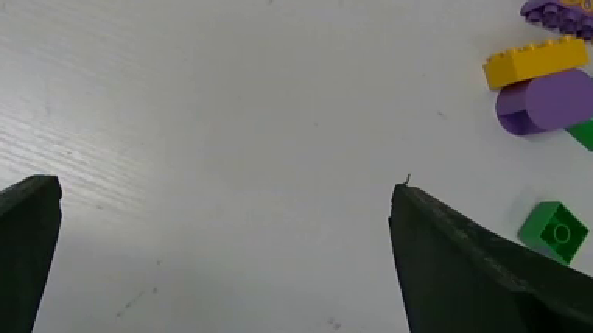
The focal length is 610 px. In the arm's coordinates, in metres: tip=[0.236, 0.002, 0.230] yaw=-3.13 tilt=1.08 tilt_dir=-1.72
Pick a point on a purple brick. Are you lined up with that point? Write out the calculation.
Purple brick: at (562, 98)
Going straight down, the gripper lands at: (133, 218)
Error right in the image ~ 0.284 m
Error up in the image ~ 0.083 m
Image right, in the arm's axes = (cos(yaw), sin(yaw)) = (cos(-3.13), sin(-3.13)) = (-1.000, -0.012)
Image up, in the arm's axes = (-sin(yaw), cos(yaw)) = (0.012, -1.000)
Move = error right * image right + error up * image up = 0.284 * (-1.000, -0.012) + 0.083 * (0.012, -1.000) = (-0.283, -0.086) m
Goal = tip + move = (0.236, 0.002) + (-0.283, -0.086) = (-0.047, -0.084) m
Distance to move = sqrt((-0.283)**2 + (-0.086)**2) = 0.296 m
Lined up (within 0.02 m)? 0.296 >= 0.02, so no
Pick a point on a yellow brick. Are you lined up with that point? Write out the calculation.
Yellow brick: at (523, 63)
Going straight down, the gripper lands at: (133, 218)
Error right in the image ~ 0.253 m
Error up in the image ~ 0.106 m
Image right, in the arm's axes = (cos(yaw), sin(yaw)) = (cos(-3.13), sin(-3.13)) = (-1.000, -0.012)
Image up, in the arm's axes = (-sin(yaw), cos(yaw)) = (0.012, -1.000)
Move = error right * image right + error up * image up = 0.253 * (-1.000, -0.012) + 0.106 * (0.012, -1.000) = (-0.252, -0.109) m
Goal = tip + move = (0.236, 0.002) + (-0.252, -0.109) = (-0.016, -0.107) m
Distance to move = sqrt((-0.252)**2 + (-0.109)**2) = 0.275 m
Lined up (within 0.02 m)? 0.275 >= 0.02, so no
